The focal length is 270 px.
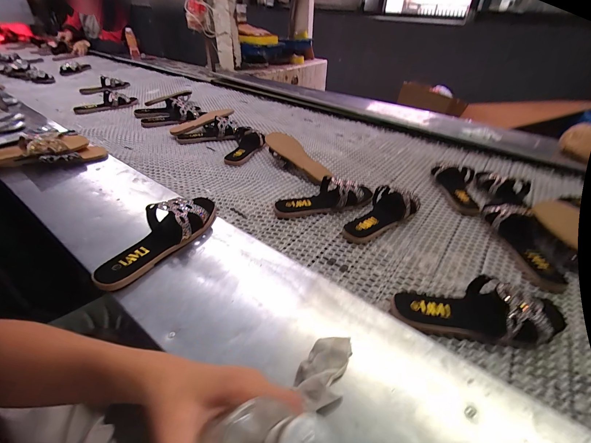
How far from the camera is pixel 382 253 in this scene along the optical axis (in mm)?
544

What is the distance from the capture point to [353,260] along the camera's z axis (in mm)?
531

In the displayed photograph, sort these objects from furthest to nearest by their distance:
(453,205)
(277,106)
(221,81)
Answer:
(221,81) > (277,106) > (453,205)

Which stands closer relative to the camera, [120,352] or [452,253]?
[120,352]

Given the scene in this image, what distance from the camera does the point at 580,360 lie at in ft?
1.271

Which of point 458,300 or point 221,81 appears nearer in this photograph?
point 458,300

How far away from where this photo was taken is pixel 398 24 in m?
2.019

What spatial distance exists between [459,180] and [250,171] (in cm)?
61.4

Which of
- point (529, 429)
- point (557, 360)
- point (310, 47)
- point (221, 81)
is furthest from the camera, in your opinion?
point (310, 47)

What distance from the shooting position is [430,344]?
0.375 metres

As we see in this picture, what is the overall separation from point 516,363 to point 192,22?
1.922 m

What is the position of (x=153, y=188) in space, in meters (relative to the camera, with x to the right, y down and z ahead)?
(-0.352, -0.081, 0.679)

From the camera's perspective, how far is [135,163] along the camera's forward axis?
801 mm

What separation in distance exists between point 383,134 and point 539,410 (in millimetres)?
922

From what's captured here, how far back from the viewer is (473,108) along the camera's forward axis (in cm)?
188.8

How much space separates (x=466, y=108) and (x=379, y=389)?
215.4 centimetres

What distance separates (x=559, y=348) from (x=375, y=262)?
0.927 feet

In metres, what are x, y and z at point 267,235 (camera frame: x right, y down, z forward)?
(-0.060, 0.030, 0.583)

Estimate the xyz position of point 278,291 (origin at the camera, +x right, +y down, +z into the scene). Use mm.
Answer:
(-28, 118, 458)

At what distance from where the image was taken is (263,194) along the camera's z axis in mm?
712

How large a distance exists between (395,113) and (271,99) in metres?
0.631

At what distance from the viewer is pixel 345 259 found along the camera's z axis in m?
0.535

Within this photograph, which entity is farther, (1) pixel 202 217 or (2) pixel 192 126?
(2) pixel 192 126
